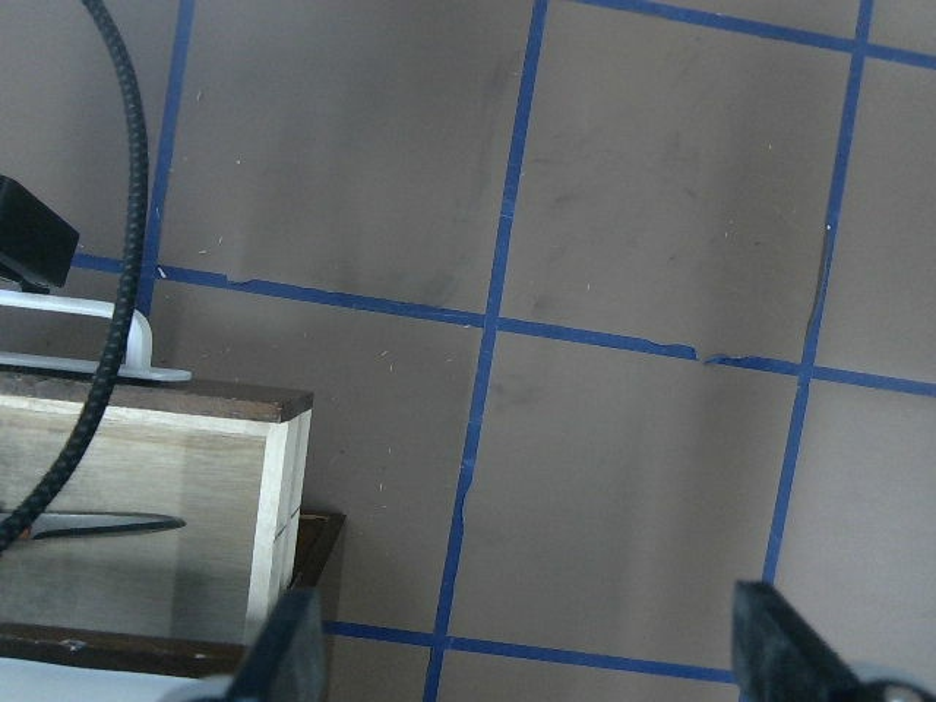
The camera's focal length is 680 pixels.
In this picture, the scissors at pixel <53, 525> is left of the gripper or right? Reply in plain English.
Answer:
The lateral correction needed for the scissors at pixel <53, 525> is to the left.
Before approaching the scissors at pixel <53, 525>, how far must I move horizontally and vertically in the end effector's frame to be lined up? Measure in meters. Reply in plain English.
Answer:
To center the scissors at pixel <53, 525> on the tool axis, the gripper moves 0.237 m to the left and 0.055 m down.
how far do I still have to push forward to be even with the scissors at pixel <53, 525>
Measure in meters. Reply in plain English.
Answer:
The forward offset of the scissors at pixel <53, 525> from the gripper's fingertips along the gripper's pointing direction is 0.195 m.
